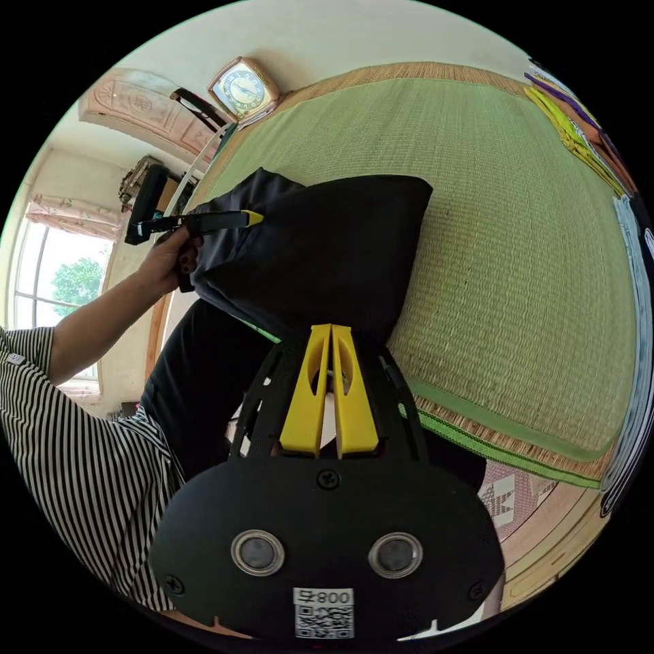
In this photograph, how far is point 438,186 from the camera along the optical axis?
18.8 centimetres

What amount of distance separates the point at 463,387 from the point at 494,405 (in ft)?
0.134

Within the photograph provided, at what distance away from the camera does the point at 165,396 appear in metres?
0.301

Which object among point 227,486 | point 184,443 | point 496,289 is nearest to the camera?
point 227,486

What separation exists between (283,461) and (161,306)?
3.665 meters

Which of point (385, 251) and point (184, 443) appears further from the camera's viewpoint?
point (184, 443)

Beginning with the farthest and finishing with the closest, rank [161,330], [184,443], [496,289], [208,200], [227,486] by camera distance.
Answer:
[161,330] → [208,200] → [184,443] → [496,289] → [227,486]

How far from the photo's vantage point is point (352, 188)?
0.188m

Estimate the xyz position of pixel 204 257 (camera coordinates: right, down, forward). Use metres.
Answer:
(-0.332, -0.199, 0.418)

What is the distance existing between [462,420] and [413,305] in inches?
5.27

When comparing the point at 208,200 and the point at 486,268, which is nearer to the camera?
the point at 486,268

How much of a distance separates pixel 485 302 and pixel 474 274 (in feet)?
0.107

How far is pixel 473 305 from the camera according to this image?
165 millimetres

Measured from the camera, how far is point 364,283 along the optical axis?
192mm

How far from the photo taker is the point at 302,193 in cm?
21.5

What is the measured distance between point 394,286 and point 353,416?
0.497 ft

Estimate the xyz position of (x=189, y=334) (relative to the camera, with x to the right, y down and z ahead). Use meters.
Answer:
(-0.332, 0.004, 0.382)

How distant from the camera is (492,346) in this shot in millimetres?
151

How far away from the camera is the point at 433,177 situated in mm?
191

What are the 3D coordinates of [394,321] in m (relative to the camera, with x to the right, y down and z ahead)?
(0.068, -0.012, 0.194)

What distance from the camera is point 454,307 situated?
6.88 inches

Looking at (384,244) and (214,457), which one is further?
(214,457)

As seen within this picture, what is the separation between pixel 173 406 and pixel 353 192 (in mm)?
481
